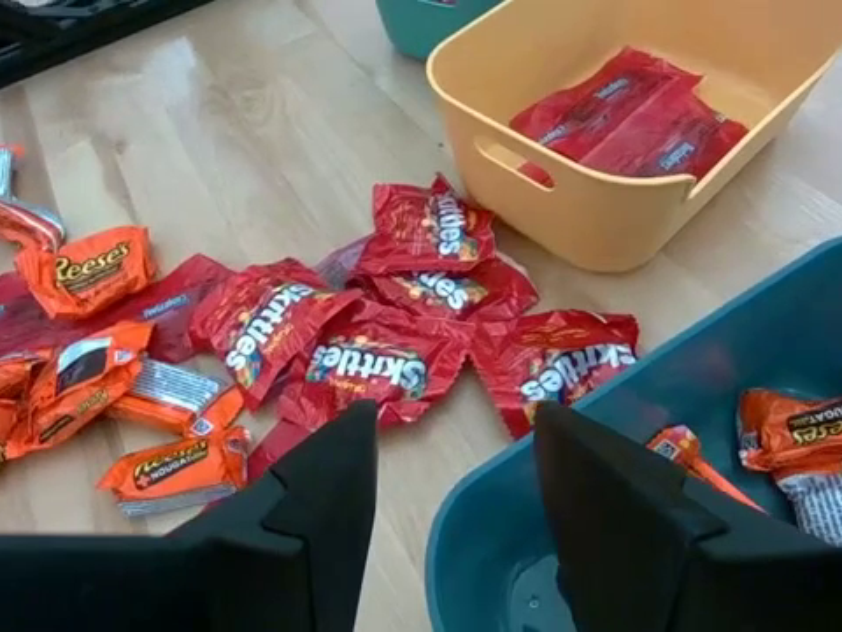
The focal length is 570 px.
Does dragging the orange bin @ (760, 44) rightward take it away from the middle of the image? Yes.
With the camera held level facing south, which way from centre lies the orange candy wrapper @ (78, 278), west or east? East.
